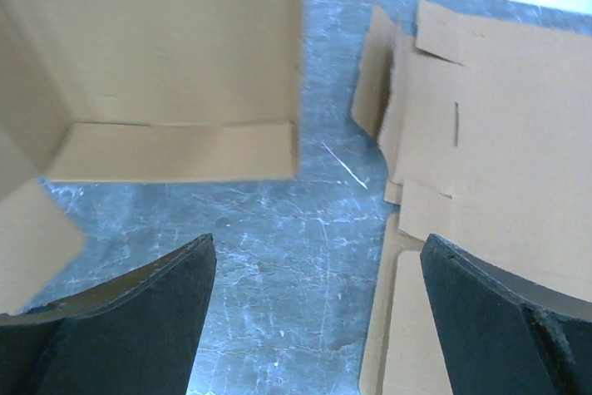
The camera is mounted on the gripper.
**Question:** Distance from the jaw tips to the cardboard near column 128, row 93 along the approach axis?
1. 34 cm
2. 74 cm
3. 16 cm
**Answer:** 3

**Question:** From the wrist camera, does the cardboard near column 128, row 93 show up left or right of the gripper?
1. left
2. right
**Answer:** 1

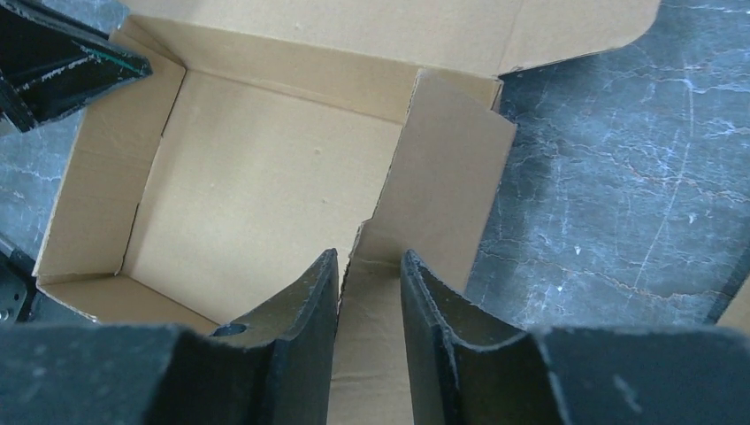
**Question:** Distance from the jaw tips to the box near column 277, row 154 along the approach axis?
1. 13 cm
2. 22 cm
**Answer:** 1

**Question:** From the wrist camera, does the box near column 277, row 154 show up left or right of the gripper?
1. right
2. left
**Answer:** 2

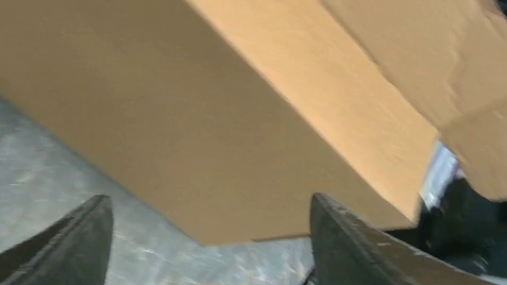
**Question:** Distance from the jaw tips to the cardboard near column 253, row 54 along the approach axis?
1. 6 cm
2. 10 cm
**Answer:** 1

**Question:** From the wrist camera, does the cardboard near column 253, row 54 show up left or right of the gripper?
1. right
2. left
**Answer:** 1

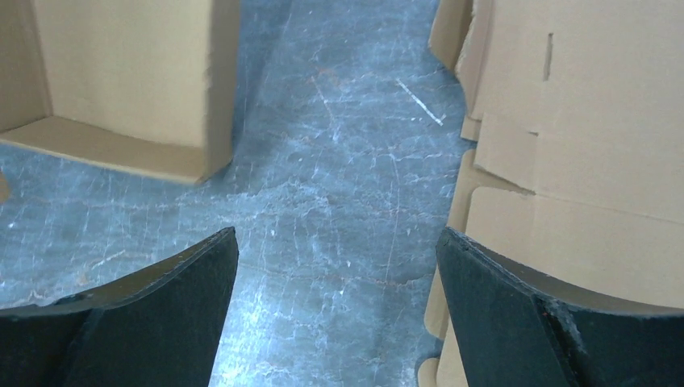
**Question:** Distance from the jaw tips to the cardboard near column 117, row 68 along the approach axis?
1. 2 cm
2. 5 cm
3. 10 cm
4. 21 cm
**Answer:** 4

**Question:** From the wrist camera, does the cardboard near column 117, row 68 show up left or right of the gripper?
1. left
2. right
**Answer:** 1

